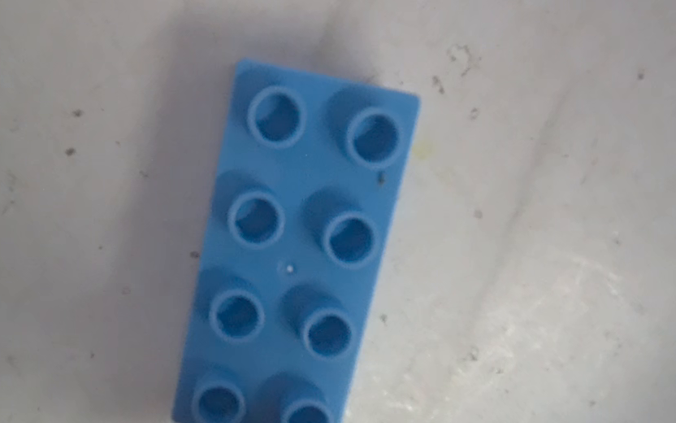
From where this photo was taken, how far away is point column 516, row 19? Round it. Reply in plain English.

0.12 m from the camera.

From where this photo was taken, how far away is point column 551, row 34? Round it. Reply in plain English.

0.12 m from the camera.

From where this photo was taken, how far away is point column 88, row 27? Round it. Reply in plain English.

0.10 m from the camera.

